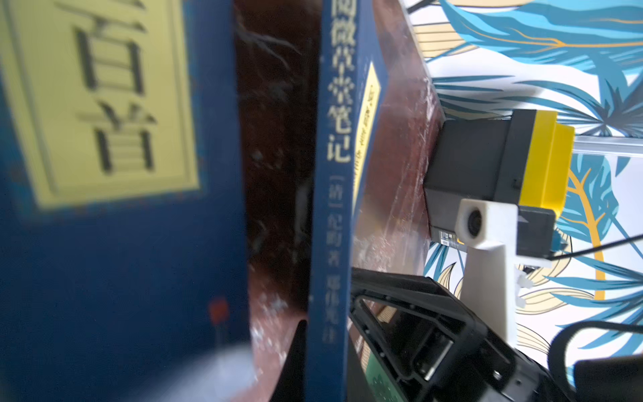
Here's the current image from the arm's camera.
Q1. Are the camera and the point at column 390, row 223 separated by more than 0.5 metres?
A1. Nope

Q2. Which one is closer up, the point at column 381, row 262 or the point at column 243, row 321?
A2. The point at column 243, row 321

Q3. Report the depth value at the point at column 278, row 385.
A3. About 0.063 metres

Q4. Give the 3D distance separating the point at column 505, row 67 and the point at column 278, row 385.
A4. About 0.441 metres

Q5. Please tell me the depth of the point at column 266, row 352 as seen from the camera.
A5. About 0.133 metres

